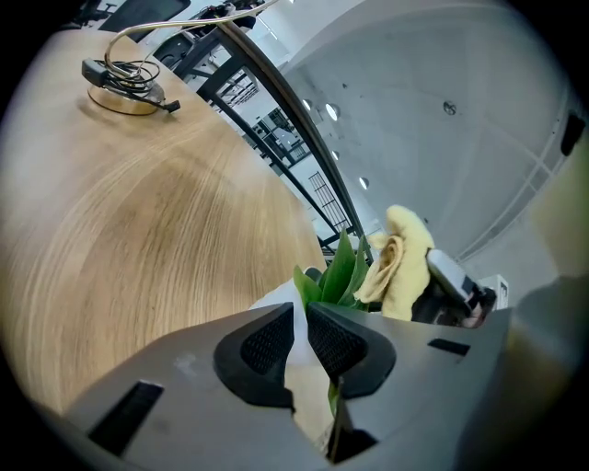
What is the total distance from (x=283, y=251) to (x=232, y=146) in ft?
1.121

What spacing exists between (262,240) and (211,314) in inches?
6.78

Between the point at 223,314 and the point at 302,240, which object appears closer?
the point at 223,314

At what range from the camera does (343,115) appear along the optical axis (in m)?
4.263

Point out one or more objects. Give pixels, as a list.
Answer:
- leaves [340, 273]

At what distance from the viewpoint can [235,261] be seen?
190 mm

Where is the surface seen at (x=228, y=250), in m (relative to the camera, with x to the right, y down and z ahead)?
(-0.099, 0.023, 0.190)

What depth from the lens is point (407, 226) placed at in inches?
5.53

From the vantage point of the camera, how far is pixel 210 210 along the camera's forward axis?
19.1 cm

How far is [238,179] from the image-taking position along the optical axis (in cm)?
30.3

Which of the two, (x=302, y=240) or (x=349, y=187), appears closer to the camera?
(x=302, y=240)

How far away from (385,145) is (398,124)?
113.7cm

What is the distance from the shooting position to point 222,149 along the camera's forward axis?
0.294 m

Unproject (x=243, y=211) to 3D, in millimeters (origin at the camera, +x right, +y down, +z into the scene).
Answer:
(-107, -47, 266)

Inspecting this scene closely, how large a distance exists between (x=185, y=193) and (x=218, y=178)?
9.6 centimetres

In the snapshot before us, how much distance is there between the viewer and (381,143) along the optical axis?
3.656m

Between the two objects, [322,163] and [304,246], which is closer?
[304,246]

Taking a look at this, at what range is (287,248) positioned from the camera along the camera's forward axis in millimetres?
354
